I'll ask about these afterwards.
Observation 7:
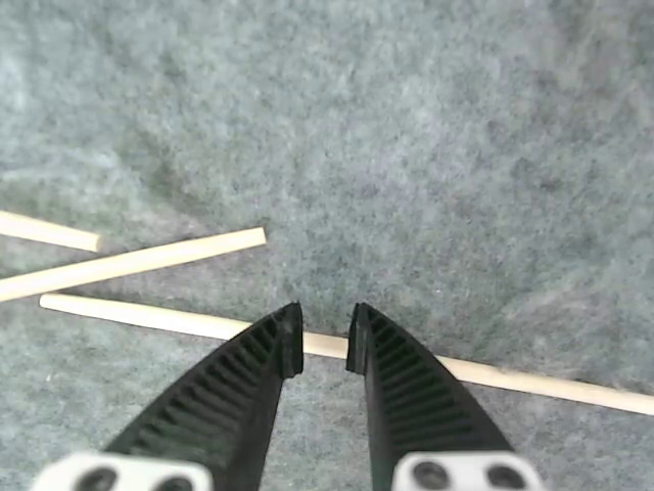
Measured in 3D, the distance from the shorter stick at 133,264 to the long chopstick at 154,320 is 17 millimetres.
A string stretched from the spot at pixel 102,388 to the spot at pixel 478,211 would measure 122 millimetres.
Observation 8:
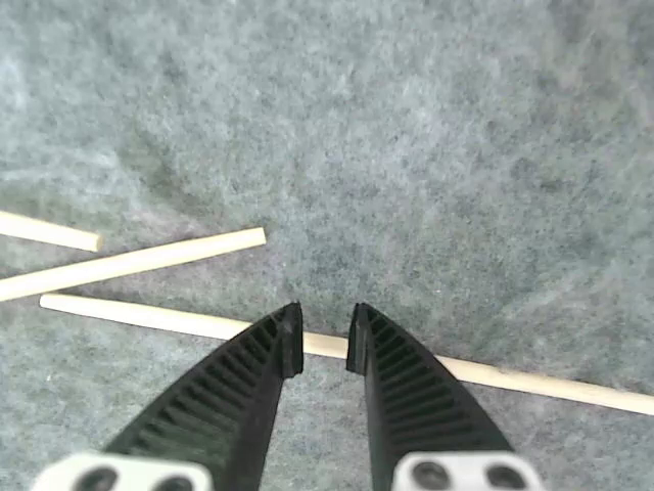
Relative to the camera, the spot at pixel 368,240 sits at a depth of 131 millimetres.
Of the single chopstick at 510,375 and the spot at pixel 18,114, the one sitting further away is the single chopstick at 510,375.
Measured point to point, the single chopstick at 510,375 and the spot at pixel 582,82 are 84 millimetres apart.
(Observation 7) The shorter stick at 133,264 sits 123 millimetres from the camera.
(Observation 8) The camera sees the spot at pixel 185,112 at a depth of 119 millimetres.
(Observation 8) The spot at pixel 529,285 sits 136 millimetres from the camera.
